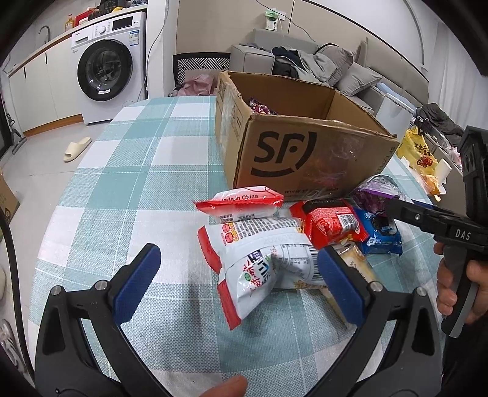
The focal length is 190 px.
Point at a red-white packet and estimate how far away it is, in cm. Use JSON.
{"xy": [255, 202], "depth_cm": 15.7}
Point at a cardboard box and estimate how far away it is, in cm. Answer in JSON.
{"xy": [324, 145], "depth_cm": 17.7}
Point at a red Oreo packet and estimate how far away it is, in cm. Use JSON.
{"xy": [331, 221], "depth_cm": 18.9}
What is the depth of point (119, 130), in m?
0.335
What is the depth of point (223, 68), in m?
1.898
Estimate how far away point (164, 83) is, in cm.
141.1
